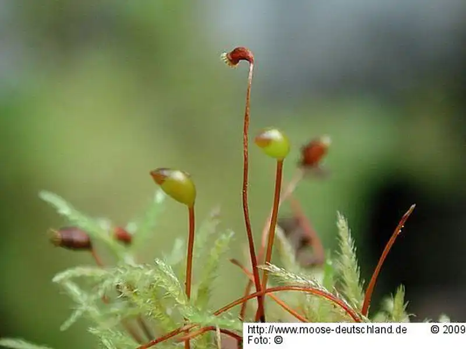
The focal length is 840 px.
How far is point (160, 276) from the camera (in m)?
0.035
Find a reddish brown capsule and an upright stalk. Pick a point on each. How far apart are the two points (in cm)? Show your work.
Reddish brown capsule: pixel (71, 239), depth ≈ 4.2 cm
Upright stalk: pixel (233, 61), depth ≈ 3.7 cm
Difference across the image ≈ 1.2 cm
Depth difference = 4.2 - 3.7 = 0.5 cm
Distance = √(difference across the image² + depth difference²) = √(1.2² + 0.5²) = 1.3 cm
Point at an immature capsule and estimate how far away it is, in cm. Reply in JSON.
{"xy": [176, 185], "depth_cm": 3.6}
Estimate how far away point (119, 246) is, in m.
0.046
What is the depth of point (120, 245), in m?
0.046
